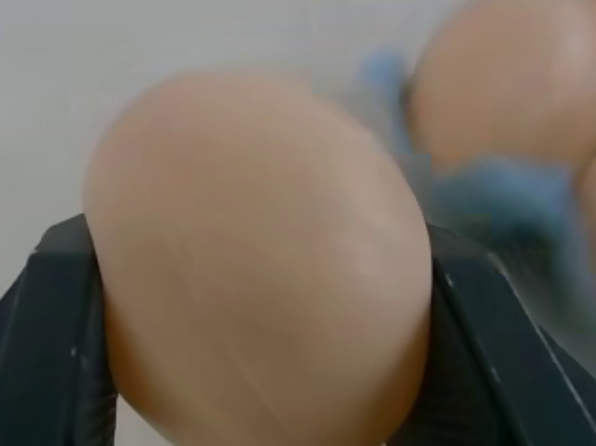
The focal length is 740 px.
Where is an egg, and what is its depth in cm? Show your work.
Pixel: (259, 235)
Edges: (105, 300), (429, 247)
Span in the image = sqrt((429 - 105)^2 + (300 - 247)^2) = 328 px
True span: about 3.3 cm
Depth = focal length * true span / span in the image = 740 * 3.3 / 328 = 7.4 cm
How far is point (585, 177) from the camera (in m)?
0.140
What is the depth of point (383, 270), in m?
0.069
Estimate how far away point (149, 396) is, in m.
0.073
